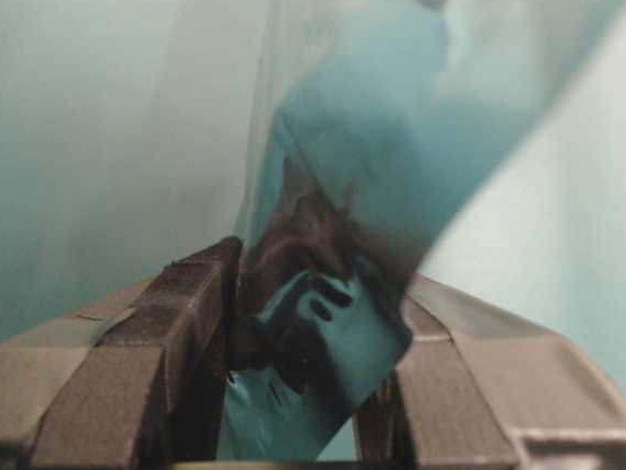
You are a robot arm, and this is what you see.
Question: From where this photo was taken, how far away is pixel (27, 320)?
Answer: Along the camera's viewing axis, pixel (27, 320) is 6.9in out.

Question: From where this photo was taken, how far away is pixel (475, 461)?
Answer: Along the camera's viewing axis, pixel (475, 461) is 2.5in out.

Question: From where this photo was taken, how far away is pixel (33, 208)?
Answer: Along the camera's viewing axis, pixel (33, 208) is 7.5in out.

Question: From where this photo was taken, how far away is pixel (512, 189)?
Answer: Along the camera's viewing axis, pixel (512, 189) is 8.5in out.

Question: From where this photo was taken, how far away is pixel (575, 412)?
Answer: Along the camera's viewing axis, pixel (575, 412) is 2.7in out.

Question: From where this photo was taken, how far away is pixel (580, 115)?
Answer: Along the camera's viewing axis, pixel (580, 115) is 9.2in out.

